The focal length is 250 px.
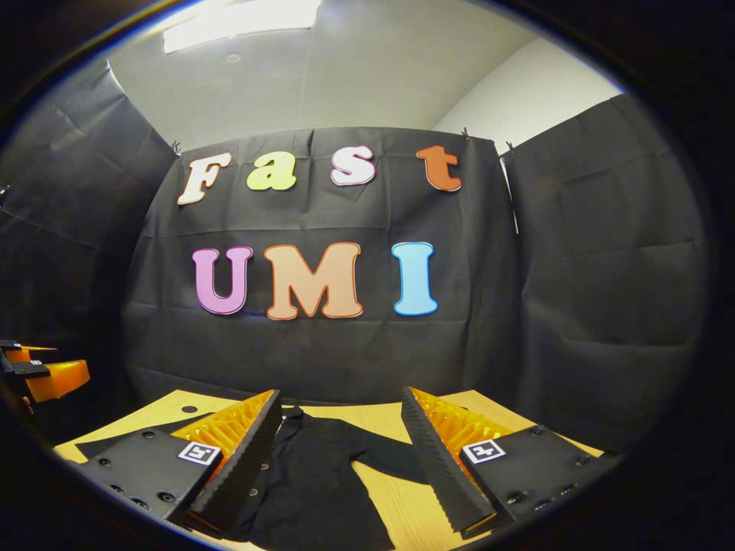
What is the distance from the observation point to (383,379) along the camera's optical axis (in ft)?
2.770

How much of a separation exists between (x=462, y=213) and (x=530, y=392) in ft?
3.069

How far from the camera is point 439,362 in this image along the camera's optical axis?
2.848 feet

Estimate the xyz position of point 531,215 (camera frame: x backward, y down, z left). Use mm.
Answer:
(-970, -335, -770)

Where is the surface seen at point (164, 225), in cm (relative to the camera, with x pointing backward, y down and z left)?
(-88.4, -30.4, 93.2)

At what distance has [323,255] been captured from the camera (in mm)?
918

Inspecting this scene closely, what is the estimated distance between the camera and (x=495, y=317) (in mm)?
918

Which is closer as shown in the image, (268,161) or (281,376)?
(281,376)

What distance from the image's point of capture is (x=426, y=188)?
1.009m

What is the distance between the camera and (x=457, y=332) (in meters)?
0.894

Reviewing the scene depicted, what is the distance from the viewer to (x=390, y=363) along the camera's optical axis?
857 mm

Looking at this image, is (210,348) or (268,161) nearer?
(210,348)

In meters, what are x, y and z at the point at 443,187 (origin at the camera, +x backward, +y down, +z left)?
(-1.020, -0.440, -0.340)

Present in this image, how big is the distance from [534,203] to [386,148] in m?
0.741

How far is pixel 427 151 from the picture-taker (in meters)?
1.060

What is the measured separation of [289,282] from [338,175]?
550 mm

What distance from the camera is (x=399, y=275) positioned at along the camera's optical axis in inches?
36.31

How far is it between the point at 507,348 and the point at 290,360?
87.4 cm

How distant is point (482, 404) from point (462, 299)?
447 mm

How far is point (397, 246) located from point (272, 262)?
475 millimetres
